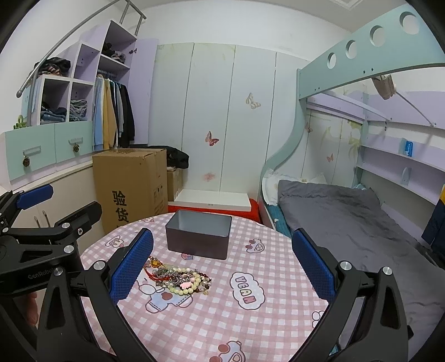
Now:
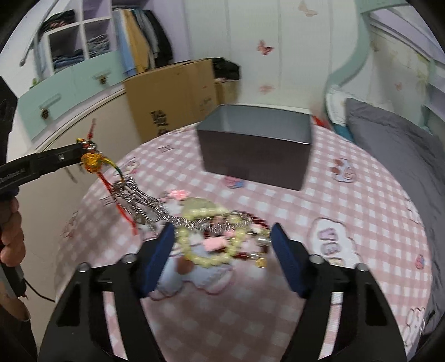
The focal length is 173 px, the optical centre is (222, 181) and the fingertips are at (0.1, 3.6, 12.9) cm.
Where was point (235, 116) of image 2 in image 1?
[186, 219]
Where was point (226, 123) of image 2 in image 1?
[181, 224]
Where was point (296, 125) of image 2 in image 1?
[222, 225]
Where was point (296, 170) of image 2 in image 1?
[222, 250]
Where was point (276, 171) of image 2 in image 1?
[210, 250]
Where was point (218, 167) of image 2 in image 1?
[177, 248]
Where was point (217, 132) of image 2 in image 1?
[176, 229]
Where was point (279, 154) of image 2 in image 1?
[211, 242]
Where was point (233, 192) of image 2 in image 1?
[187, 261]
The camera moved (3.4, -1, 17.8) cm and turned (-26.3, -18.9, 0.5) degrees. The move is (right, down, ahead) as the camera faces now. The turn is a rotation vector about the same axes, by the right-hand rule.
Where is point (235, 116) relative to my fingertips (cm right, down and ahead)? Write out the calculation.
Match in image 1: (186, 219)
Lens distortion: too large to triangulate
Depth ~ 21.6 cm
Right of the camera ~ 1.7 cm
Down from the camera ~ -8.5 cm
Offset = (right, down, depth) - fingertips = (1.7, -8.5, 21.6) - (0.1, 3.6, 12.9) = (1.6, -12.1, 8.7) cm
Would closing now pinch that exact spot? no
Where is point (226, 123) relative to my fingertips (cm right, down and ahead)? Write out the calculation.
Match in image 1: (181, 224)
Lens distortion: too large to triangulate
Depth ~ 20.2 cm
Right of the camera ~ 0.5 cm
Down from the camera ~ -7.0 cm
Offset = (right, down, depth) - fingertips = (0.5, -7.0, 20.2) - (0.1, 3.6, 12.9) = (0.4, -10.6, 7.3) cm
Would closing now pinch that exact spot? no
